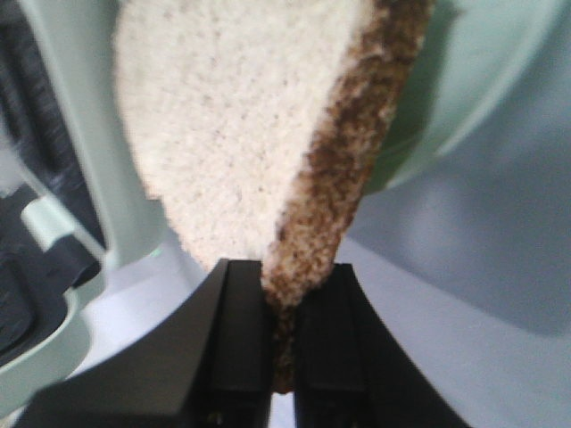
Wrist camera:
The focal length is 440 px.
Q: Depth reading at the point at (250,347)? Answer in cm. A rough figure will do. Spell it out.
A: Eight centimetres
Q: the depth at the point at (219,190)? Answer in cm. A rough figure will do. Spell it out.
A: Fifteen centimetres
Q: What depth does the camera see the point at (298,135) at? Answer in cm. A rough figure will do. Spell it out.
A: Eleven centimetres
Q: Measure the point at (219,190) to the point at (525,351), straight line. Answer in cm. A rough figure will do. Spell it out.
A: Ten centimetres
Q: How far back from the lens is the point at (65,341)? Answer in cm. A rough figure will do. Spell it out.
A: Twenty-three centimetres
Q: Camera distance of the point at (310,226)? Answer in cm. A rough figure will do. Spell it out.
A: Nine centimetres
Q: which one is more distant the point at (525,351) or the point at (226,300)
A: The point at (525,351)
